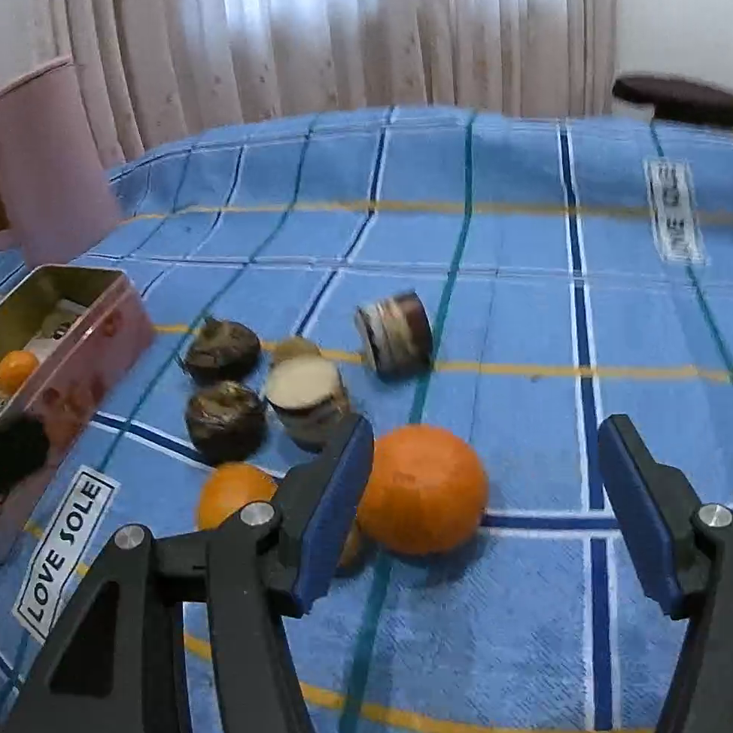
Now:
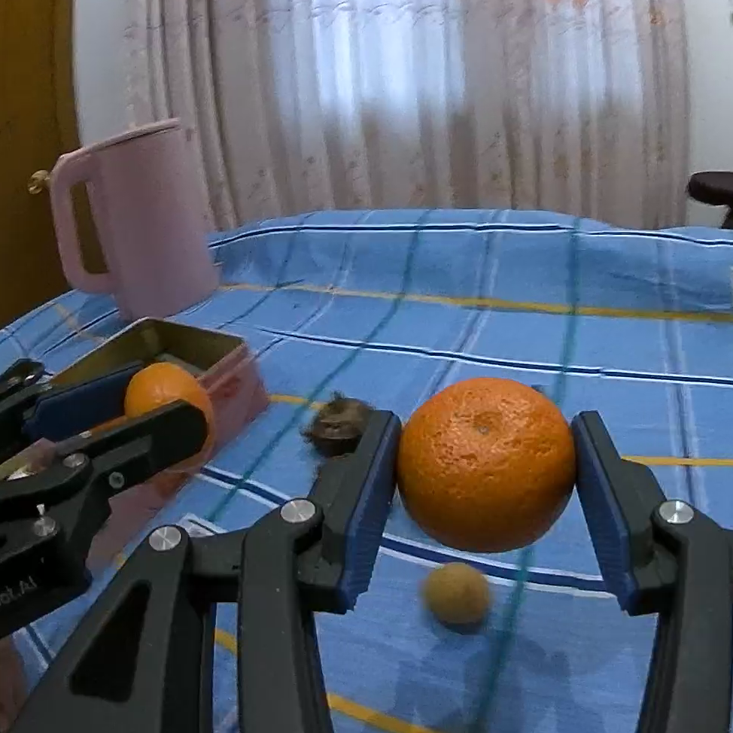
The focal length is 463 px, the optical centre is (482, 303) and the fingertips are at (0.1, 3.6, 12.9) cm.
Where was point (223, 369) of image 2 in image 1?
[103, 306]
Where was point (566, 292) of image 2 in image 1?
[460, 189]
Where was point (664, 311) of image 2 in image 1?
[569, 206]
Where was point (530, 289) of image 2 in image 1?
[423, 188]
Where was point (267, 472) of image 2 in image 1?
[150, 411]
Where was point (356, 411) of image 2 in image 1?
[229, 334]
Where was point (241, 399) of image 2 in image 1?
[125, 336]
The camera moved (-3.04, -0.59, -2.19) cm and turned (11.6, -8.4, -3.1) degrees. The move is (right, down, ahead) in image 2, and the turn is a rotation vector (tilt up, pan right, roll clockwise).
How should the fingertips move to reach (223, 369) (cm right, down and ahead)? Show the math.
Match in image 1: (103, 306)
Lens distortion: too large to triangulate
Depth by eye ≈ 24.7 cm
Right of the camera ≈ -15.7 cm
Down from the camera ≈ 4.0 cm
Offset = (right, down, depth) − fingertips = (-15.7, 4.0, 24.7) − (0.1, 3.6, 12.9) = (-15.8, 0.4, 11.8) cm
Would the fingertips close on that exact spot? no
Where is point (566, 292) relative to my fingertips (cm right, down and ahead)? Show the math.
Match in image 1: (460, 189)
Lens distortion: small
Corrected for the turn = (460, 189) rotated by (-11.6, 8.4, 3.1) degrees = (531, 286)
Disparity in x = 531 − 566 = -35 px
Pixels from centre = 531 − 482 = 49 px
Depth = (focal length × move right − pixels from centre × move ahead) ÷ disparity = (463 × (-3.04) − 49 × (-2.19)) ÷ (-35) = (-1407.52 − (-107.31)) ÷ (-35) = -1300.21 ÷ (-35) = 37.1 cm
Right of the camera = (x − centre x) × depth ÷ focal length = (566 − 482) × 37.1 ÷ 463 = 6.7 cm
Down from the camera = (y − centre y) × depth ÷ focal length = (292 − 303) × 37.1 ÷ 463 = -0.9 cm
Offset = (right, down, depth) − fingertips = (6.7, -0.9, 37.1) − (0.1, 3.6, 12.9) = (6.6, -4.5, 24.2) cm
Would the fingertips close on that exact spot? no
